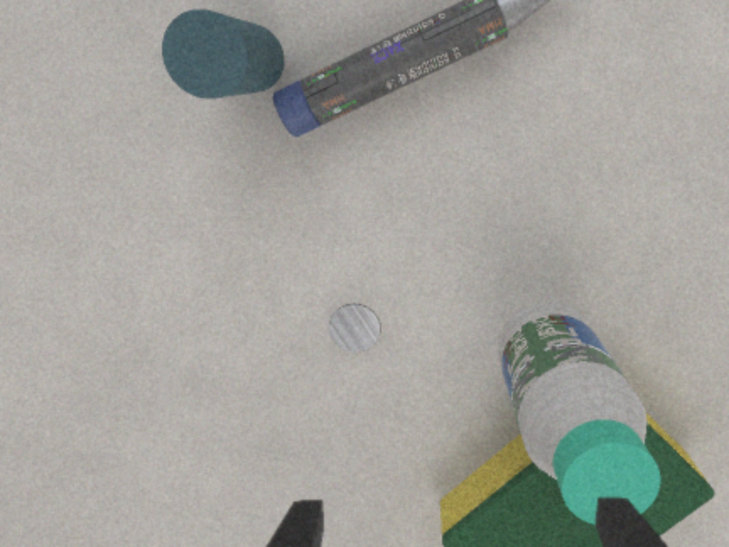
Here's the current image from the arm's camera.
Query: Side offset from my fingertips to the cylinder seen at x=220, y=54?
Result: 0.068 meters to the left.
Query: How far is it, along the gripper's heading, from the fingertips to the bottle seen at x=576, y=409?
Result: 0.063 meters.
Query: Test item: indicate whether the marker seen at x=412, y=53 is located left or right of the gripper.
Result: Left.
